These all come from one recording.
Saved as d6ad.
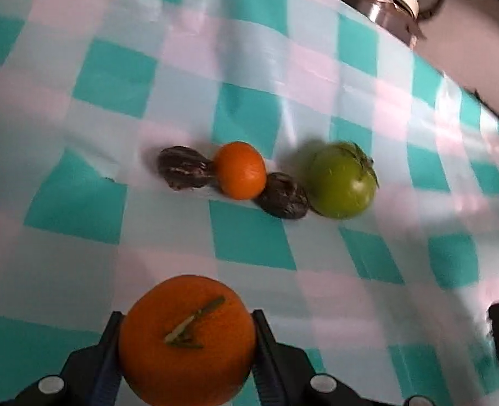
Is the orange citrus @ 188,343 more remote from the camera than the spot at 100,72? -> No.
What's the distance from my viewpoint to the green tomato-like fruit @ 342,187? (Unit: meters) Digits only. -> 0.255
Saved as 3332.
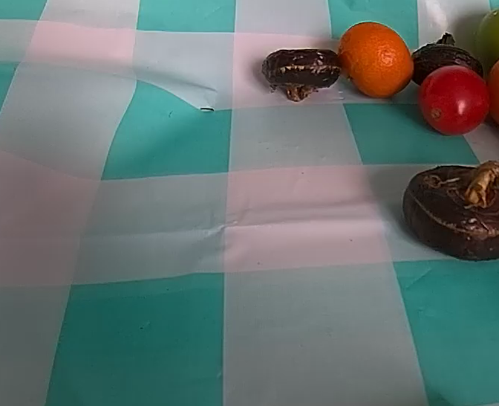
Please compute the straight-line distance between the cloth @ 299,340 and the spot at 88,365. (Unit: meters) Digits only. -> 0.067
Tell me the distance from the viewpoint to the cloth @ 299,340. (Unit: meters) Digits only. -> 0.131
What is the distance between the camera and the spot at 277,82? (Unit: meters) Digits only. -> 0.229
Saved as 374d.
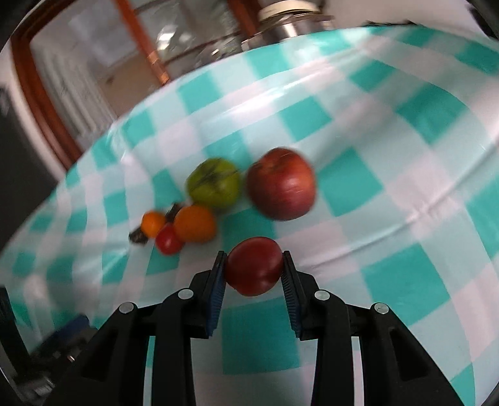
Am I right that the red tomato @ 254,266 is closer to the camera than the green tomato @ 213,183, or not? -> Yes.
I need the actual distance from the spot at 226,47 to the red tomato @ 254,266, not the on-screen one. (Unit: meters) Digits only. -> 1.540
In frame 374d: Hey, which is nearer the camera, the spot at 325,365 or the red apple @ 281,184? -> spot at 325,365
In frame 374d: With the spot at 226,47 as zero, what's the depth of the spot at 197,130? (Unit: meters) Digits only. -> -0.851
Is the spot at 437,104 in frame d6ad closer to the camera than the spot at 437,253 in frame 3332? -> No.
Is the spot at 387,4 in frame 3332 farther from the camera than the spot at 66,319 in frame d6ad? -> Yes.
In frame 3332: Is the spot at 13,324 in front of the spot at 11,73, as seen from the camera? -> Yes.
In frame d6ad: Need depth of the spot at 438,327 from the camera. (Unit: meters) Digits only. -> 0.232
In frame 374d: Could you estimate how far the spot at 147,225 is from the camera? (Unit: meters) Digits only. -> 0.237
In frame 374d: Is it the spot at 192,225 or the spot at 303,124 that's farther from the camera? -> spot at 303,124
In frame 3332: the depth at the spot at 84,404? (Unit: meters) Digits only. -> 0.121
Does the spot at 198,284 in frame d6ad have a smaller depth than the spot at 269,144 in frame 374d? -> Yes.
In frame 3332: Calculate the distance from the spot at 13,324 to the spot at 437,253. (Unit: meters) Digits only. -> 0.154
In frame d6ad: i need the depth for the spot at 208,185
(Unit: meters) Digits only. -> 0.251
